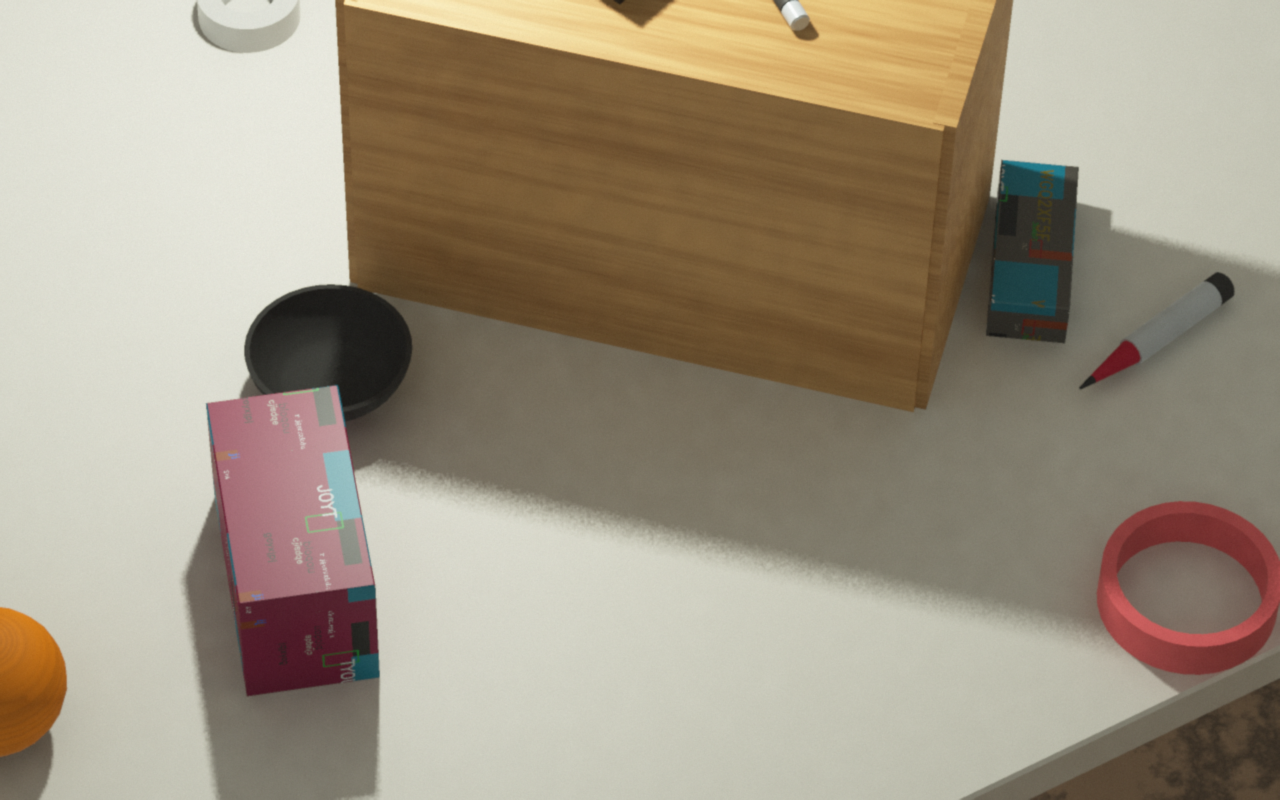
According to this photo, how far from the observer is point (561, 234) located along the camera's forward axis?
2.260 meters

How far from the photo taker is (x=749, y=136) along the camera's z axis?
2.165 m

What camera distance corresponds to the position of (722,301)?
7.433ft

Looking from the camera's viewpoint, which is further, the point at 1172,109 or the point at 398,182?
the point at 1172,109

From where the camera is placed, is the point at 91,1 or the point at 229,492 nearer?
the point at 229,492

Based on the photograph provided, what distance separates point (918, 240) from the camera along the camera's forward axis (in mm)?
2189

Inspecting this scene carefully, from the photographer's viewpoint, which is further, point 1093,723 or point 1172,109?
point 1172,109

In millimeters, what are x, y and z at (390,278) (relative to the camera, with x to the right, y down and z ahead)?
(-132, -64, 2325)

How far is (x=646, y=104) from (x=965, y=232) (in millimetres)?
217

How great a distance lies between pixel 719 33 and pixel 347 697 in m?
0.375

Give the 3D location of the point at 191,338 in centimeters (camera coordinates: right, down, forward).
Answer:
(-23.6, -3.2, 231.5)

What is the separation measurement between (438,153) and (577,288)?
11.0 centimetres

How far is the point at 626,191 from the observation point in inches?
87.42

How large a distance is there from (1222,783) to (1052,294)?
950mm

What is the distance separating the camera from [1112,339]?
232.6 cm

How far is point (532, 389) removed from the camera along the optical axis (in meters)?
2.297

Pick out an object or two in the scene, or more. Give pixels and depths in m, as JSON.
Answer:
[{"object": "bowl", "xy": [330, 346], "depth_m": 2.308}]

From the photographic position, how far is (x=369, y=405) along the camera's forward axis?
225.2cm
